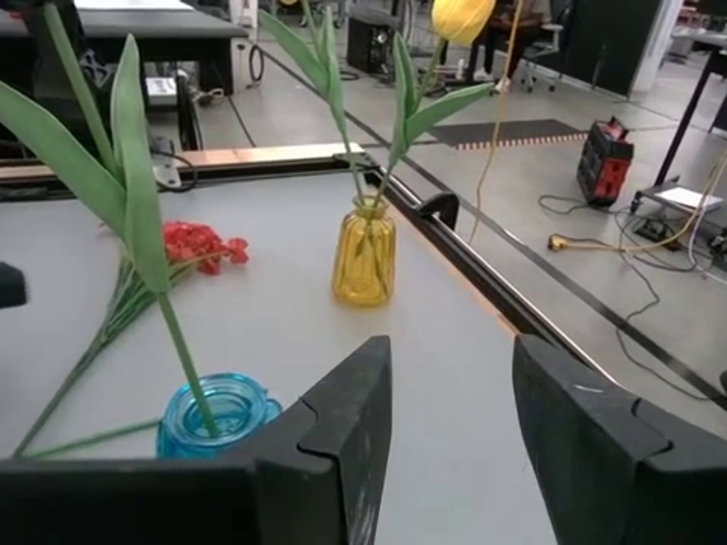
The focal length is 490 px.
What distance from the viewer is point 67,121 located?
579 millimetres

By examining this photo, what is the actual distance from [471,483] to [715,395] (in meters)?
1.97

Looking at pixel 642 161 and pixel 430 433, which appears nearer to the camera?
pixel 430 433

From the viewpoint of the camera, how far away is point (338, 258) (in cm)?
52.2

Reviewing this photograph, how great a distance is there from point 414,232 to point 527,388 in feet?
1.93

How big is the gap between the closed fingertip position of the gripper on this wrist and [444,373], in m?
0.36

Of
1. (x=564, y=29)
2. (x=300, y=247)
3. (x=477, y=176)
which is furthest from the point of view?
(x=564, y=29)

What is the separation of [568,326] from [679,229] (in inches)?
64.36

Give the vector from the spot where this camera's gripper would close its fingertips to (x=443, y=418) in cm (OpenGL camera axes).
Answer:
(4.6, -10.3, -30.1)

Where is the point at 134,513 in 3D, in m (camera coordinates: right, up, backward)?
(-0.017, -0.018, -0.038)

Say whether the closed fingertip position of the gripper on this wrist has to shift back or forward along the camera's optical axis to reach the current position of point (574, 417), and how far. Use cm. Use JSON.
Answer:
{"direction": "back", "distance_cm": 3.6}

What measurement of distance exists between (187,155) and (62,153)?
25.59 inches

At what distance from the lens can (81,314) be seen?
1.580 ft

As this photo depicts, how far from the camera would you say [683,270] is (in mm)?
2667

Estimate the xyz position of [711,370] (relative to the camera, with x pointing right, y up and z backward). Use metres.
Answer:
(1.460, -0.411, -1.939)

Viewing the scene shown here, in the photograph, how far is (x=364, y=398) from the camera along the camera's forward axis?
7.4cm

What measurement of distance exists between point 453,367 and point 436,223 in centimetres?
27.5

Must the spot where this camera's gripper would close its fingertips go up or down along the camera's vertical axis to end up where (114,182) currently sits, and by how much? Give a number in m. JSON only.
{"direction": "up", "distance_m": 0.054}

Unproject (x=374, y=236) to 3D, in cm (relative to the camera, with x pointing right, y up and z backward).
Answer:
(1.2, 3.5, -49.1)

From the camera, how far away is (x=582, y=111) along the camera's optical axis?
5438 mm

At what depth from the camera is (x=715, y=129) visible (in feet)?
14.88

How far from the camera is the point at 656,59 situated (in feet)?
18.27

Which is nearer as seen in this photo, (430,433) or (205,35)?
(430,433)

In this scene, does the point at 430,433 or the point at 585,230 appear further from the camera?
the point at 585,230

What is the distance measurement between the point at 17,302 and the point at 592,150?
3744 millimetres

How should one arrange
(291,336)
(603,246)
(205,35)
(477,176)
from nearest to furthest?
(291,336), (205,35), (603,246), (477,176)

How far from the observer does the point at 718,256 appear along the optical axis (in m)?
2.83
